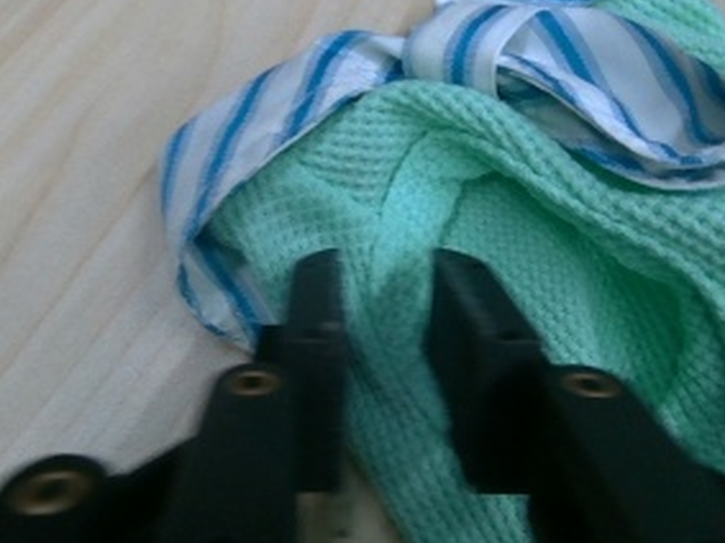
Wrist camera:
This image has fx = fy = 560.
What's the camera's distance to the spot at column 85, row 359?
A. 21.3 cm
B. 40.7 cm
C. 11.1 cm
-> C
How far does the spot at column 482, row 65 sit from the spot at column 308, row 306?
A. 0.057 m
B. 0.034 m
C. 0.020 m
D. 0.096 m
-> A
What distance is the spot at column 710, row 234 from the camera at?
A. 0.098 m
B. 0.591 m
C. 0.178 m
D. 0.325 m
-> A
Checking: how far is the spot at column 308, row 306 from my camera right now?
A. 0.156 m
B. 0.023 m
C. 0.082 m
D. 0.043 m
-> C
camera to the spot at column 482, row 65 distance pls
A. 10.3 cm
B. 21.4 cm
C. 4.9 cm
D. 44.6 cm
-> A
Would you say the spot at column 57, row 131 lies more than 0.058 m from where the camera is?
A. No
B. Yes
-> B
